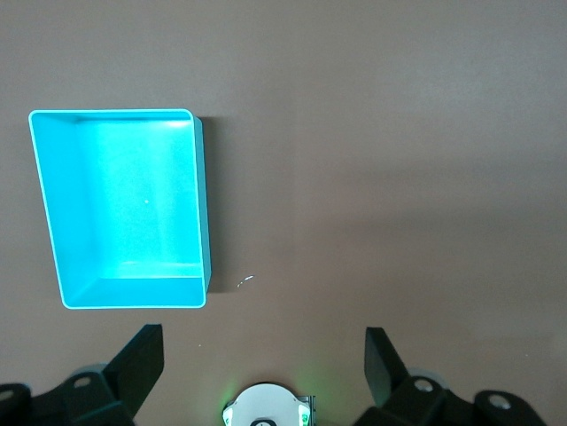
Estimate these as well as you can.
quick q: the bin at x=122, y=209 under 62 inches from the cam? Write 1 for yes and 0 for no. 1
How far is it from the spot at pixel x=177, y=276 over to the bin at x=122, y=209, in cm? Approximately 16.4 centimetres.
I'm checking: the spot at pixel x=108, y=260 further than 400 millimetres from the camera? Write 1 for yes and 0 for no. 1
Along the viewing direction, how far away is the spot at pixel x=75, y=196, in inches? Approximately 23.9 inches.
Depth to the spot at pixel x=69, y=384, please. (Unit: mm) Approximately 103 millimetres.
